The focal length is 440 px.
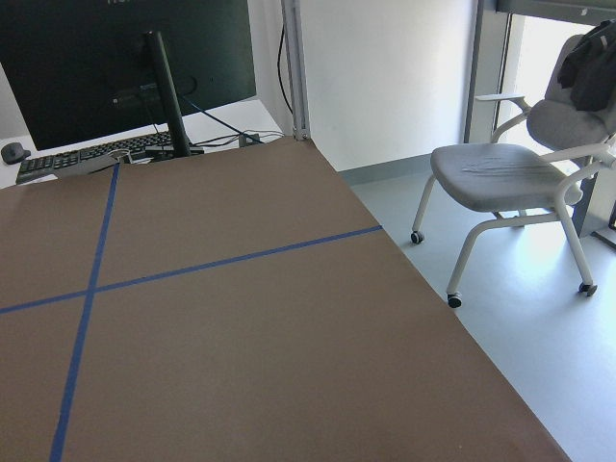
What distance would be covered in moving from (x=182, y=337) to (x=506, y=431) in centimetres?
32.3

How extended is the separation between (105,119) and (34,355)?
1.799ft

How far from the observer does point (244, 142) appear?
85.1 cm

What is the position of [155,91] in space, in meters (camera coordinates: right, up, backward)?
(-0.304, 0.274, -0.885)

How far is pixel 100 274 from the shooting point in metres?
0.559

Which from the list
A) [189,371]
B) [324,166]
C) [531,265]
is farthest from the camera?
[531,265]

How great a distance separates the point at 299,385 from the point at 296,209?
0.280 m

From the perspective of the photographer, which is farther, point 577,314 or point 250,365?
point 577,314

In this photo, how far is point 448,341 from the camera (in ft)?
1.468

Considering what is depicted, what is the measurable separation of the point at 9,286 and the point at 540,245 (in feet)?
5.945

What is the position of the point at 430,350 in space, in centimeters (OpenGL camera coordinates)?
(12.1, -12.0, -44.0)

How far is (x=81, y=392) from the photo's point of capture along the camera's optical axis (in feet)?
1.413

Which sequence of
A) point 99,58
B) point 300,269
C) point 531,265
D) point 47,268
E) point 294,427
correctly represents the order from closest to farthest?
point 294,427 → point 300,269 → point 47,268 → point 99,58 → point 531,265

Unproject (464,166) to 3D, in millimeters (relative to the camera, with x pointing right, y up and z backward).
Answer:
(533, 213, -1516)

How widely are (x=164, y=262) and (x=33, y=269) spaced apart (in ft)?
0.568

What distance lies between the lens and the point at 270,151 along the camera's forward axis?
774mm

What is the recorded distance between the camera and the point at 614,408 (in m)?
1.253

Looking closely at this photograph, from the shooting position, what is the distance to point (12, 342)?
48.5 centimetres

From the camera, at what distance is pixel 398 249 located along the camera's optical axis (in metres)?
0.557

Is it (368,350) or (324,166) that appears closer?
(368,350)

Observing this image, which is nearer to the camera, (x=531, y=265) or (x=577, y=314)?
(x=577, y=314)

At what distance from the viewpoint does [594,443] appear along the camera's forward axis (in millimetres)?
1180

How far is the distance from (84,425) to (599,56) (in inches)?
56.81
